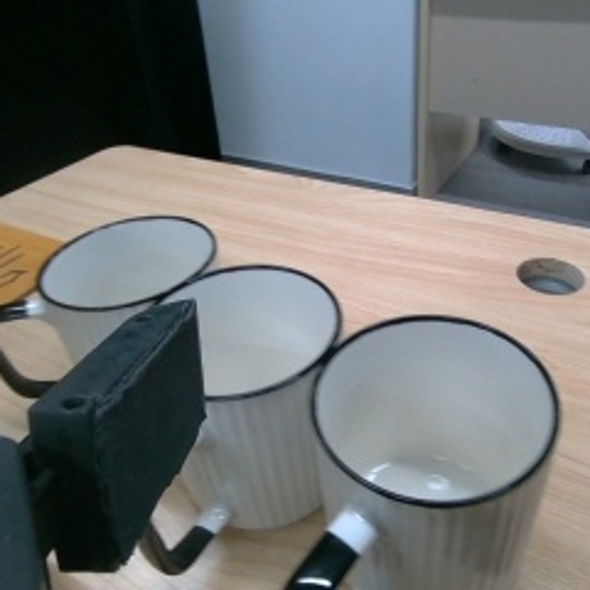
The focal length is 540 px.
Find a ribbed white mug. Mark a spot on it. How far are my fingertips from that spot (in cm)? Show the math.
Where the fingertips would meet: pixel (397, 325), depth ~ 11.2 cm
Ribbed white mug: pixel (266, 308), depth ~ 26.2 cm
Forward = object depth - fingertip depth = 26.2 - 11.2 = 15.0 cm
Right of the fingertips ~ -5.2 cm
Down from the fingertips ~ 0.0 cm
Straight-line distance = sqrt(forward**2 + right**2 + down**2) = sqrt(15.0**2 + (-5.2)**2 + 0.0**2) = 15.9 cm
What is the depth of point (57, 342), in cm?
36.8
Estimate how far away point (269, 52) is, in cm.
164.6
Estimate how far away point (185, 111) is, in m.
1.588
